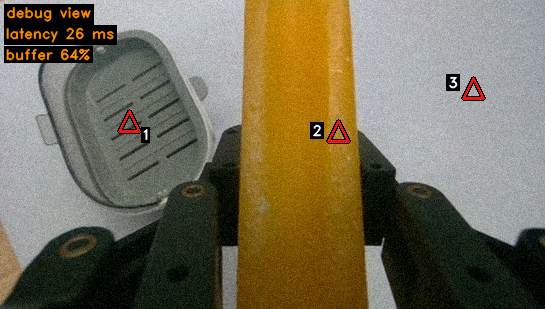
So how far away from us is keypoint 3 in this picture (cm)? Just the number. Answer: 26.7
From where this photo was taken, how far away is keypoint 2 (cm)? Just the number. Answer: 7.5
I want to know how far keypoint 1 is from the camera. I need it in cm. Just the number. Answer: 19.8
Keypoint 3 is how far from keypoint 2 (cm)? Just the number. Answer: 26.6
